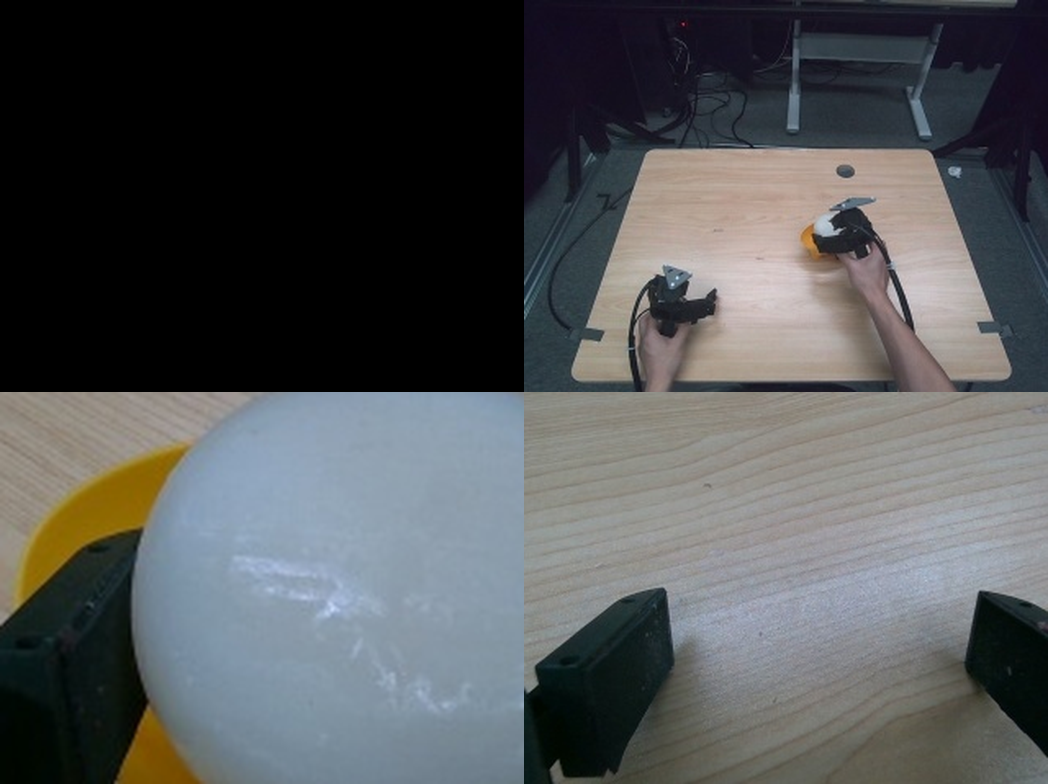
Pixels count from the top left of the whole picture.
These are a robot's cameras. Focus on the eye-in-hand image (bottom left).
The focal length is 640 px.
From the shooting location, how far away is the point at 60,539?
3.95 inches

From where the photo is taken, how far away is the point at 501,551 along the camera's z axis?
68mm

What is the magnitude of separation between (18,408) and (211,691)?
16.0 centimetres

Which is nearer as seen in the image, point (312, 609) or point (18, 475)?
point (312, 609)

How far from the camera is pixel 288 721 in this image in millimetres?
67

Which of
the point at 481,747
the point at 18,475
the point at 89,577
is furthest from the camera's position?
the point at 18,475

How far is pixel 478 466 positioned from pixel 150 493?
5.4 centimetres

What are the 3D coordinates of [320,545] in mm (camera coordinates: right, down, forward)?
(7, -5, 70)

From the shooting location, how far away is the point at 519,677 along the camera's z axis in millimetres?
65

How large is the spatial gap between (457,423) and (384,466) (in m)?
0.012

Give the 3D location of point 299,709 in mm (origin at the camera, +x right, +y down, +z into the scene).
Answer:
(4, 13, 67)

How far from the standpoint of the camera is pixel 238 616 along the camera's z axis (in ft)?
0.231

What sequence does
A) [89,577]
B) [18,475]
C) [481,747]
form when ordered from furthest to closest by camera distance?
[18,475], [89,577], [481,747]

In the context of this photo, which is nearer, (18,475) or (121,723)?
(121,723)

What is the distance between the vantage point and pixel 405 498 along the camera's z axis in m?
0.071

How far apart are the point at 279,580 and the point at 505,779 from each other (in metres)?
0.031

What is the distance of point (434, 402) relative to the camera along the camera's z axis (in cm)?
7.7

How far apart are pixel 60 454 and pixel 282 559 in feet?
0.456

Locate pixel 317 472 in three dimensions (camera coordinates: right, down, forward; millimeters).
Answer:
(7, -14, 73)

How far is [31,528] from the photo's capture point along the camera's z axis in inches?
7.13

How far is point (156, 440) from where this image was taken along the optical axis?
189mm
